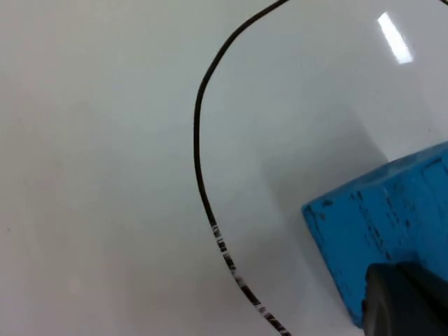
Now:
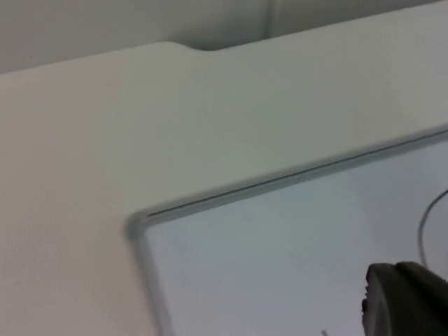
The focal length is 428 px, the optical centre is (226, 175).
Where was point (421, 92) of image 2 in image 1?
out of view
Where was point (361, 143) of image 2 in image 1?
out of view
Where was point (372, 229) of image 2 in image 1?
[97, 81]
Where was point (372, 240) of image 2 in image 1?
[91, 107]
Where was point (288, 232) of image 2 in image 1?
out of view
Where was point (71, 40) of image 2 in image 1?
out of view
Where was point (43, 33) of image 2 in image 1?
out of view
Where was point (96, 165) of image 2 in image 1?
out of view
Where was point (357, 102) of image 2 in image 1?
out of view
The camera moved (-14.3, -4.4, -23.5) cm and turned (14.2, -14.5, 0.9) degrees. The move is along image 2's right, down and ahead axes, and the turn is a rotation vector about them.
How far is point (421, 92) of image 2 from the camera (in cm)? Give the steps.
In image 1: out of view, so can't triangulate
Estimated depth ≈ 48.8 cm
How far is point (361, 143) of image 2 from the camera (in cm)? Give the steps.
In image 1: out of view, so can't triangulate
Estimated depth ≈ 45.1 cm
